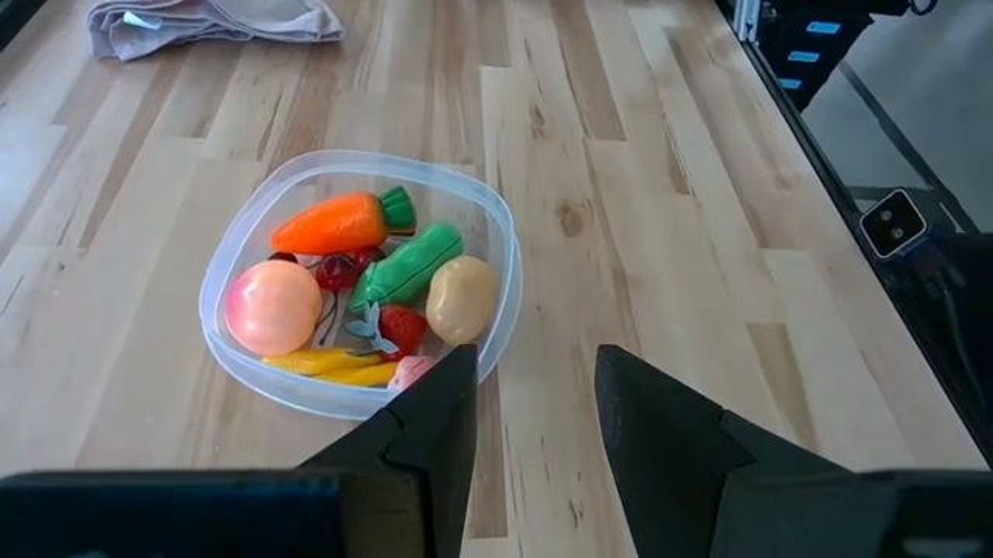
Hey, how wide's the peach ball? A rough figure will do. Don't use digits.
five centimetres

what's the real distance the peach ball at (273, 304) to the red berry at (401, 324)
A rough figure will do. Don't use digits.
seven centimetres

